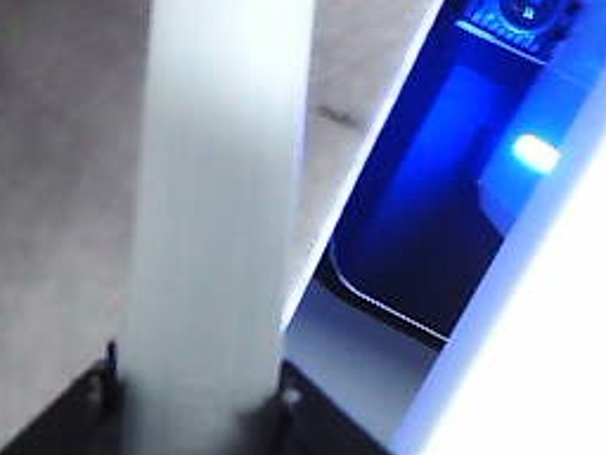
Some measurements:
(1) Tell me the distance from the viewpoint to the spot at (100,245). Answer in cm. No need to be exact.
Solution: 22 centimetres or so.
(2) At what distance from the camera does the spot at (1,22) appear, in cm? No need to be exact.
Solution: 21 centimetres.
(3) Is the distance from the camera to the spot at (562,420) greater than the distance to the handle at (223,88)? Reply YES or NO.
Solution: YES
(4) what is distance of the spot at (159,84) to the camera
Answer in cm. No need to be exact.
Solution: About 11 centimetres from the camera.
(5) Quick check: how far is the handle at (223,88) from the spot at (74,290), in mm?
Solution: Straight line: 123 millimetres.
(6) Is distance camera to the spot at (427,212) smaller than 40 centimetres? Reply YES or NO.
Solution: NO
